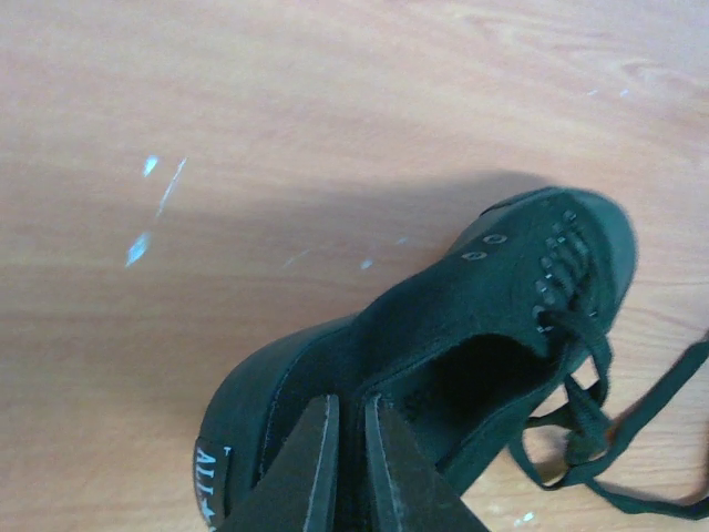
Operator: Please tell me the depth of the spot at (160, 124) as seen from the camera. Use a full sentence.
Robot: Seen from the camera, the spot at (160, 124) lies at a depth of 19.5 centimeters.
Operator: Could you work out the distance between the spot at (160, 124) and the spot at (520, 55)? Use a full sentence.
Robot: The distance separating the spot at (160, 124) and the spot at (520, 55) is roughly 24.5 centimeters.
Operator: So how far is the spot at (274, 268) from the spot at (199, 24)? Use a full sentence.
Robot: The distance from the spot at (274, 268) to the spot at (199, 24) is 13.2 centimeters.
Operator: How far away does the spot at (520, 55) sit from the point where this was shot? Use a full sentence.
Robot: The distance between the lens and the spot at (520, 55) is 30.0 centimeters.
